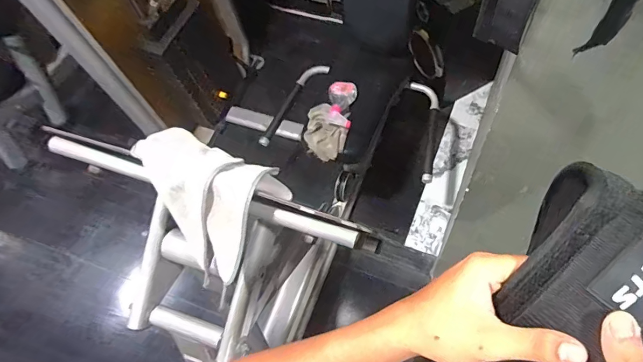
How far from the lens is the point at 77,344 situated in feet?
6.379

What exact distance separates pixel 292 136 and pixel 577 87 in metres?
1.560

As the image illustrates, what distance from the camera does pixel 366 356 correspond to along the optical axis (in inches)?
12.42

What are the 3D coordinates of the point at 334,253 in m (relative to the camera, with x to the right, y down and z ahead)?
(0.060, 0.292, 1.647)

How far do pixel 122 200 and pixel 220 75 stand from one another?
0.734m

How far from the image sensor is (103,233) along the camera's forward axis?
2.019 metres

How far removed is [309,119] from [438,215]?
696 mm

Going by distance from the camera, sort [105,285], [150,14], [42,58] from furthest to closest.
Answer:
1. [42,58]
2. [105,285]
3. [150,14]

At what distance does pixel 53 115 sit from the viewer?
7.696ft

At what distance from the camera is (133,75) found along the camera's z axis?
1705mm

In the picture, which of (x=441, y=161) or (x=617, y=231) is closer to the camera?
(x=617, y=231)

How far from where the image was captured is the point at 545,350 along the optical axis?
248mm

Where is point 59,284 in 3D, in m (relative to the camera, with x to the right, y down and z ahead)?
(-1.144, 0.469, 1.994)

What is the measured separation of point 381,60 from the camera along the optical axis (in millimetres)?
1588

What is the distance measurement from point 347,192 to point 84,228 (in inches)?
48.24

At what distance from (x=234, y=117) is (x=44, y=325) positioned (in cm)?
123.7

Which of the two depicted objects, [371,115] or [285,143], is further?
[285,143]

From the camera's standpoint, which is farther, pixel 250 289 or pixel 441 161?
pixel 441 161

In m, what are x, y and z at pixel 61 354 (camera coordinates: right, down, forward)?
(-1.110, 0.757, 1.922)

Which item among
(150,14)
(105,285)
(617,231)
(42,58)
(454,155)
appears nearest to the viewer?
(617,231)

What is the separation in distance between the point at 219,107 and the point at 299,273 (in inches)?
40.43

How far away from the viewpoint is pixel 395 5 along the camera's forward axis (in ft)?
4.908

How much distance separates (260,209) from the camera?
0.656m
